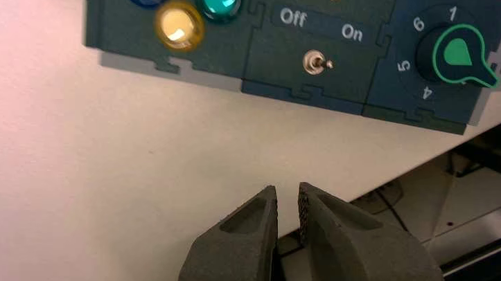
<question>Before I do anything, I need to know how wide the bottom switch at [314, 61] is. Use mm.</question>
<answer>19 millimeters.</answer>
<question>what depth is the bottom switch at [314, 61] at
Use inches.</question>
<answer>9.3 inches.</answer>
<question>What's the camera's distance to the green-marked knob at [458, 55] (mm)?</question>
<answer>225 millimeters.</answer>
